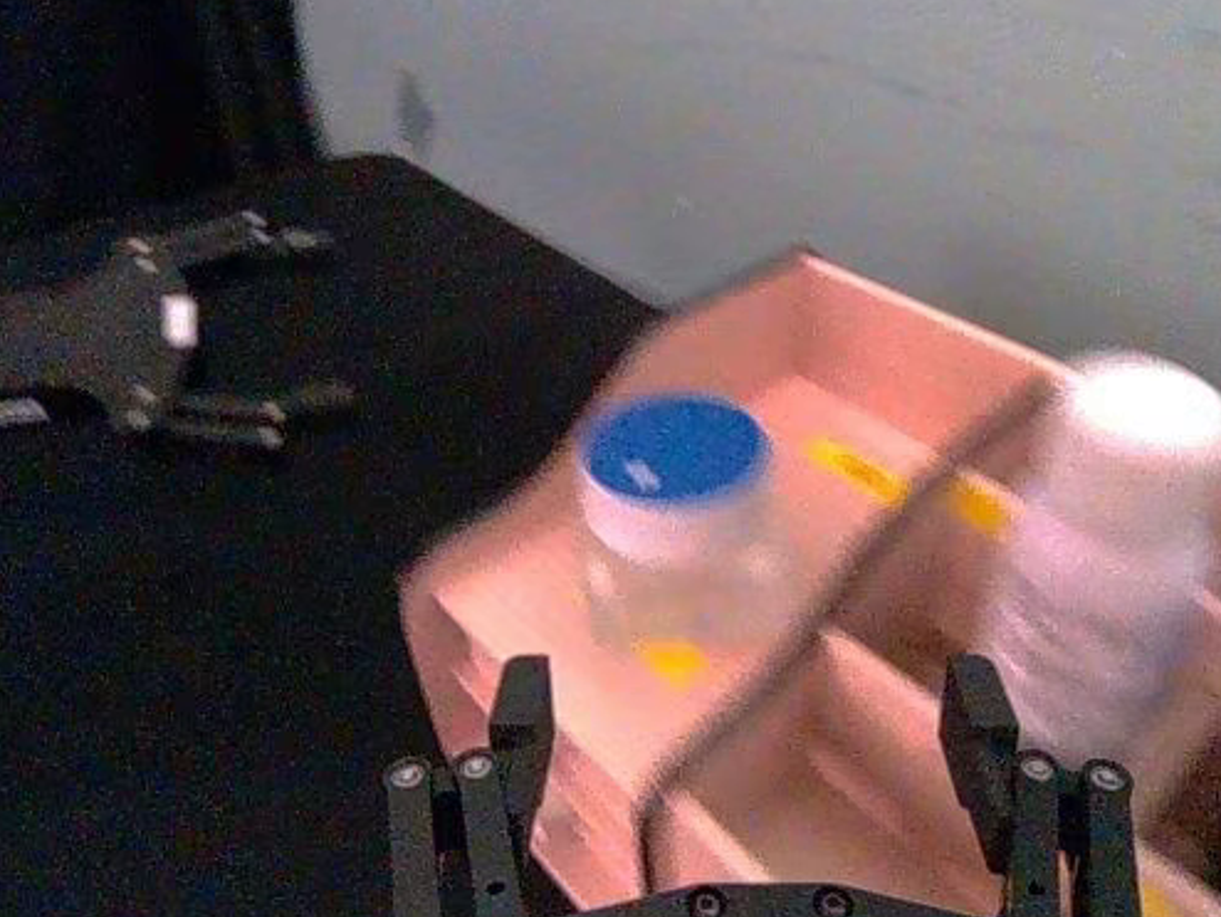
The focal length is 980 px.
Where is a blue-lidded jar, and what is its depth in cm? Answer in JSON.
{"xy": [685, 554], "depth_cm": 24.9}
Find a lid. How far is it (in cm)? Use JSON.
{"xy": [678, 460], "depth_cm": 25.3}
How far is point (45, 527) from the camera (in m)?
0.466
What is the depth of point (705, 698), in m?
0.272
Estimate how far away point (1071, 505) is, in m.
0.205
